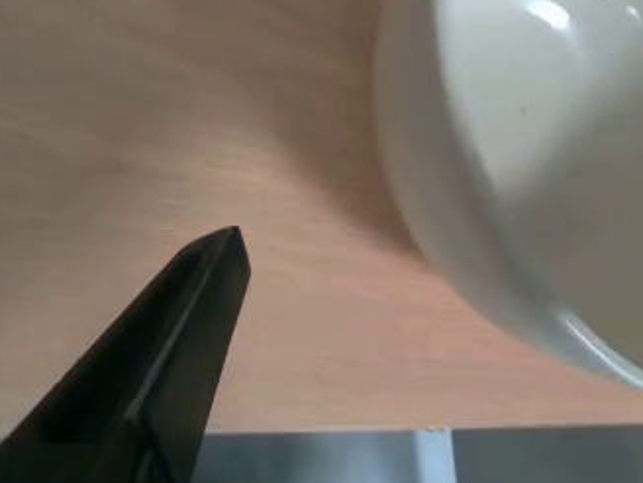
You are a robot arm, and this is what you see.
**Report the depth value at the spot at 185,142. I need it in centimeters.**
Roughly 14.5 cm from the viewpoint.

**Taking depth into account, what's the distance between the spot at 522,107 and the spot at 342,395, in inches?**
Around 4.0 in, point to point.

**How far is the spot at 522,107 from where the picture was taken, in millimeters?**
Maybe 189 mm.

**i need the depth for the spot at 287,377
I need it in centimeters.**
Its depth is about 14.6 cm.

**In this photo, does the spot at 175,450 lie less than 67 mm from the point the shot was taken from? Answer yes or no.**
no

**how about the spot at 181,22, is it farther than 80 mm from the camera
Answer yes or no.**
yes

